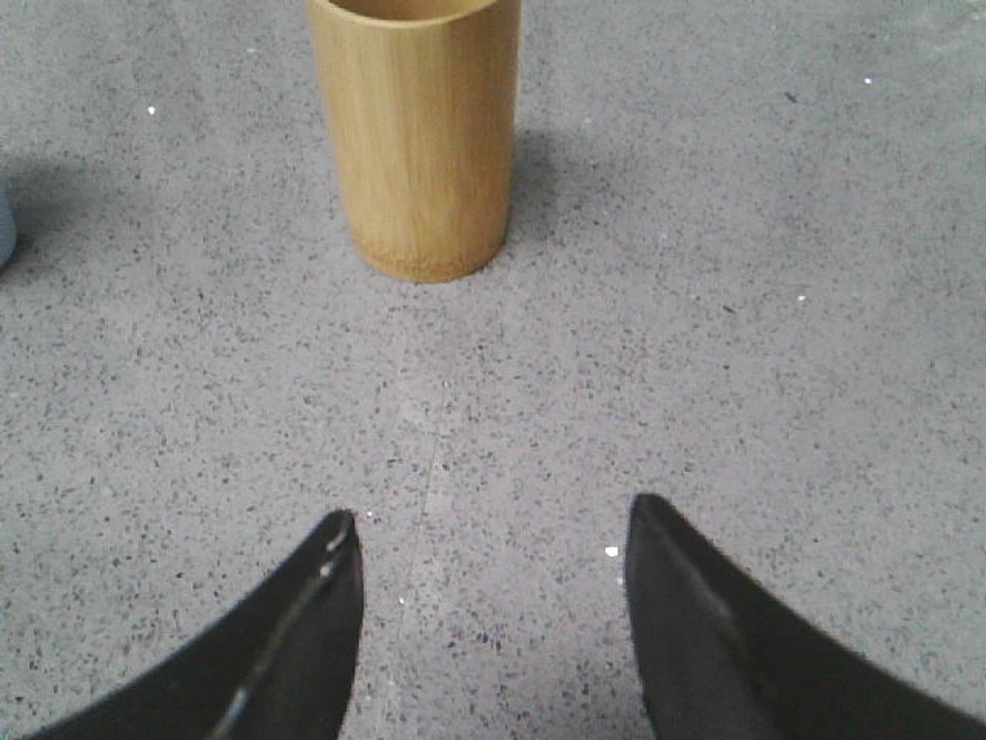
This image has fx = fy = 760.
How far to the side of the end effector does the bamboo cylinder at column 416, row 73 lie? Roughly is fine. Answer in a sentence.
Compared with the fingertips, the bamboo cylinder at column 416, row 73 sits off to the side by 3 cm left.
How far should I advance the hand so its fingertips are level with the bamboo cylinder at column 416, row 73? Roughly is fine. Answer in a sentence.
Along the tool axis, the bamboo cylinder at column 416, row 73 sits beyond the tool tip by 18 cm.
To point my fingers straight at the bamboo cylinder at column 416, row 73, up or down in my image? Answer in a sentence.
In the camera picture, the jaws need to travel toward the bamboo cylinder at column 416, row 73 by going up.
